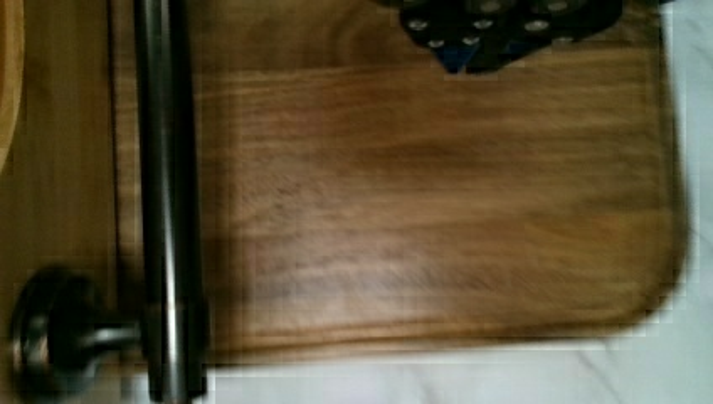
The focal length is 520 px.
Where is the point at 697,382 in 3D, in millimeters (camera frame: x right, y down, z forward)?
(177, 99, 276)

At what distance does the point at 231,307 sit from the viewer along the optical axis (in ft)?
0.879

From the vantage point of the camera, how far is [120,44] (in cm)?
27.6

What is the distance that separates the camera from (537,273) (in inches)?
10.62

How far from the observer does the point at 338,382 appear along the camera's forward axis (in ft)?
0.902

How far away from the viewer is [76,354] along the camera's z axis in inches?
7.36

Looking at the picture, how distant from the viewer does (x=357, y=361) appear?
0.275 metres

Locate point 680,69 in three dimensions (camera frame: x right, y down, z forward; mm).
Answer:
(176, -71, 290)

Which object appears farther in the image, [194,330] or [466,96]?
[466,96]

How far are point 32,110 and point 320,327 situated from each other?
16.0 centimetres

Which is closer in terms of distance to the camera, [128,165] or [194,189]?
[194,189]

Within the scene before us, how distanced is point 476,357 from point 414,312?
43 mm

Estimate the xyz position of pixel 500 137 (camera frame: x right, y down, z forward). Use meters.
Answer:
(0.072, -0.031, 0.276)

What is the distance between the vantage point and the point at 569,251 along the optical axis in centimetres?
27.1

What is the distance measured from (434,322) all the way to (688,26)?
0.219 metres

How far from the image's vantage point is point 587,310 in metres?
0.269

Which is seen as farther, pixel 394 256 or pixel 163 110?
pixel 394 256

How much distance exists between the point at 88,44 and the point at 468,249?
0.213m

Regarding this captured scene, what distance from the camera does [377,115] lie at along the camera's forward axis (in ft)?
0.911

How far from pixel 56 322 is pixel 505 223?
20.5cm

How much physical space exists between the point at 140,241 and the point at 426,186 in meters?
0.151
